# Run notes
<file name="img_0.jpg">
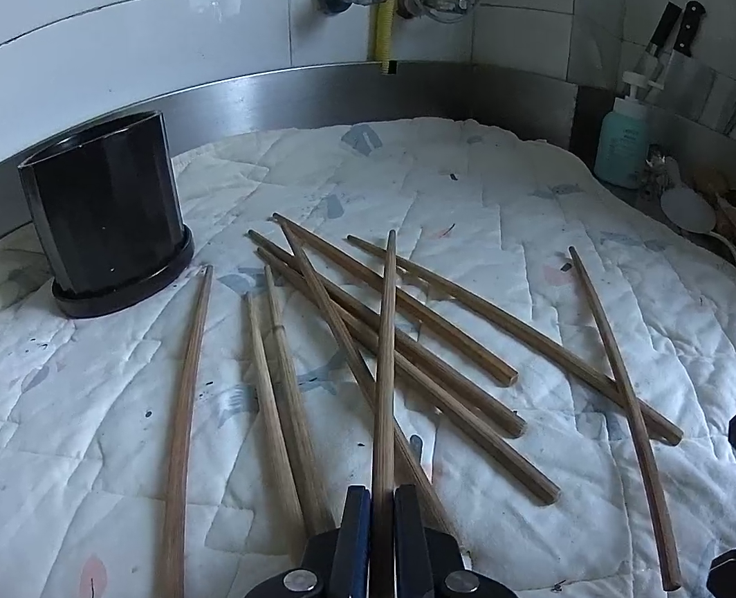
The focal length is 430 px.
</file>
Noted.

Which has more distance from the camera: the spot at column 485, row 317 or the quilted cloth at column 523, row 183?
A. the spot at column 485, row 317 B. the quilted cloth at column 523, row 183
B
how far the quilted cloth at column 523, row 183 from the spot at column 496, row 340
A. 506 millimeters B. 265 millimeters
B
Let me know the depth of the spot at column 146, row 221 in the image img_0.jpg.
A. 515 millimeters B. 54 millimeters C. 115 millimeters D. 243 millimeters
D
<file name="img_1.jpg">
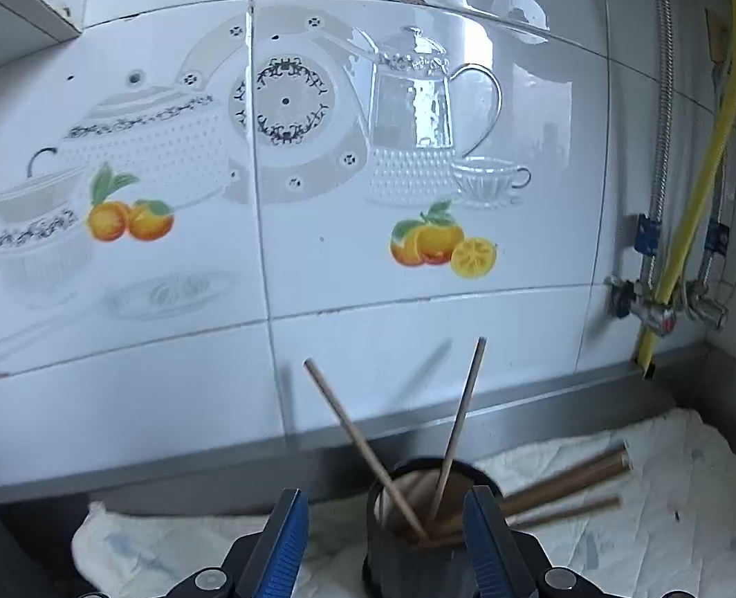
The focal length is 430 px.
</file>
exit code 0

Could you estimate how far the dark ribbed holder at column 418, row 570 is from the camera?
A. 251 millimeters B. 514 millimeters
A
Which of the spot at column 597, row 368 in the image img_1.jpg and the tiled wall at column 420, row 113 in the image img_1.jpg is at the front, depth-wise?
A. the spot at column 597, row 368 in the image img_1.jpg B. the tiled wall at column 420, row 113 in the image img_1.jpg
B
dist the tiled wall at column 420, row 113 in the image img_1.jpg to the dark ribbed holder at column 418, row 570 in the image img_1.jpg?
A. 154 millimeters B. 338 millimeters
B
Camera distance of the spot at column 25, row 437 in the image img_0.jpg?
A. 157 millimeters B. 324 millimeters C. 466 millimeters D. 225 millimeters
A
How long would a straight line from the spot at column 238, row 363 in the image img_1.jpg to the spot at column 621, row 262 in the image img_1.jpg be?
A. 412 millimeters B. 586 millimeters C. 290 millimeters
A
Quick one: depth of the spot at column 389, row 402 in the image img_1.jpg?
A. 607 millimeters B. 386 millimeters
B
